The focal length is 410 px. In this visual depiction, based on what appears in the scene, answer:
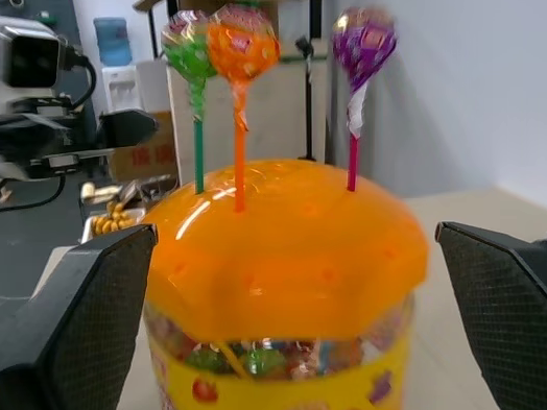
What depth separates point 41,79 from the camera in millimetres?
317

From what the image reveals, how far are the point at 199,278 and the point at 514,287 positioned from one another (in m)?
0.119

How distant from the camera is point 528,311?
0.068 metres

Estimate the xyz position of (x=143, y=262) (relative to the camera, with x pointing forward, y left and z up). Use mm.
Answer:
(95, 30, -13)

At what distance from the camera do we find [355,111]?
0.199 meters

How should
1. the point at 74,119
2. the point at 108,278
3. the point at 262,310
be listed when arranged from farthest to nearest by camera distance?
1. the point at 74,119
2. the point at 262,310
3. the point at 108,278

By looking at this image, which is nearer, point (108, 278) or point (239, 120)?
point (108, 278)

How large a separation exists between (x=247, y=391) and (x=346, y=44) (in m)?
0.163

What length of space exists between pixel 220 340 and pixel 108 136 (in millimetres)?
240

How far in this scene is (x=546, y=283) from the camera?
0.068 metres

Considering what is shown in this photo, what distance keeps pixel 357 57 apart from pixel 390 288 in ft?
0.352

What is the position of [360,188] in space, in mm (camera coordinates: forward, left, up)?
(219, -47, 9)

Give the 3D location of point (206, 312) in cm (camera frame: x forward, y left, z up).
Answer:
(16.3, 2.7, -4.3)

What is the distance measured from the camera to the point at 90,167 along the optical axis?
0.335m

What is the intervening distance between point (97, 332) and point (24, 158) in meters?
0.285

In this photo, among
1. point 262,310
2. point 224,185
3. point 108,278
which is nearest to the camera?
point 108,278

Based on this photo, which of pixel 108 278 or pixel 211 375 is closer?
pixel 108 278

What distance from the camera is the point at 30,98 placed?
0.316m

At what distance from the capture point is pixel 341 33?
0.625 ft

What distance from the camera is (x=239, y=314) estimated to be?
0.163 m

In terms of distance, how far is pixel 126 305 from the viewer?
0.266 feet

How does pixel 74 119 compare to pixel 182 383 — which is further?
pixel 74 119

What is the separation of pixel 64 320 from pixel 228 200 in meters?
0.145
